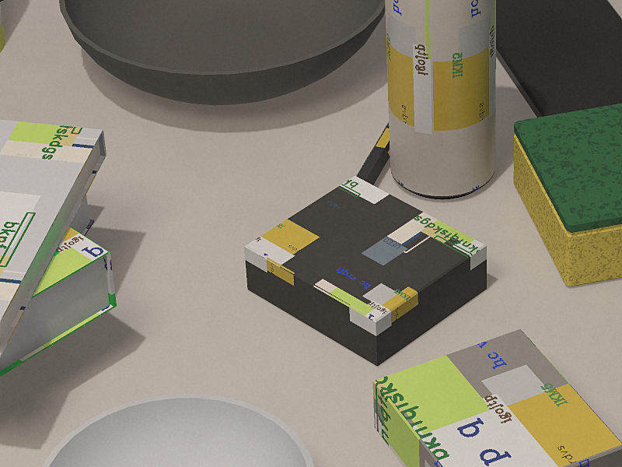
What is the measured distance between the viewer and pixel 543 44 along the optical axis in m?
1.25

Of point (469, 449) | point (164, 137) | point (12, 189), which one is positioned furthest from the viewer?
point (164, 137)

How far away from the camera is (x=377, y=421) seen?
1.01m

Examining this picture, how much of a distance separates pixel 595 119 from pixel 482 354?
17.6 centimetres

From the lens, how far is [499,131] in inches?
47.07

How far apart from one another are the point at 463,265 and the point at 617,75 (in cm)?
20.2

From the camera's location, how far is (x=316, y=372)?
1.05m

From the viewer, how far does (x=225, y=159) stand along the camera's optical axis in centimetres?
118.8

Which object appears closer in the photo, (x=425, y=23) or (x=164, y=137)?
(x=425, y=23)

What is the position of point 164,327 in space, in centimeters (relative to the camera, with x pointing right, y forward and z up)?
(-6.9, 108.1, -4.4)

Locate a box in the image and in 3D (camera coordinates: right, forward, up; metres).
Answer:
(366, 269), at (0.026, 1.064, -0.017)

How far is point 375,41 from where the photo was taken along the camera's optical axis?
1.27 metres

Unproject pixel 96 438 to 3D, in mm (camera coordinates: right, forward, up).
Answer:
(-92, 990, -88)

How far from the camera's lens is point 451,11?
1.08 metres

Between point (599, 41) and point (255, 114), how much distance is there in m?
0.19

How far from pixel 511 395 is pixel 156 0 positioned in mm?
404

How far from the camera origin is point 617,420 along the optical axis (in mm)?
1014

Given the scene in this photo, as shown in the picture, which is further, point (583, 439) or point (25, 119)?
point (25, 119)
